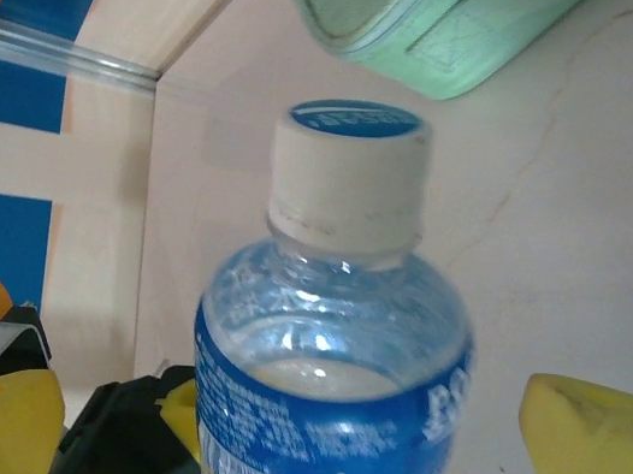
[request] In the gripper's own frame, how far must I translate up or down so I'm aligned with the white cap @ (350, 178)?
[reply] Up by 4.3 cm.
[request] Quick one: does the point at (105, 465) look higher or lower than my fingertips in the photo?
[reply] Lower.
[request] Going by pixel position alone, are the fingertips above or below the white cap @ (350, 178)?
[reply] Below.
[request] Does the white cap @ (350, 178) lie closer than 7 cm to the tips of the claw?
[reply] Yes.
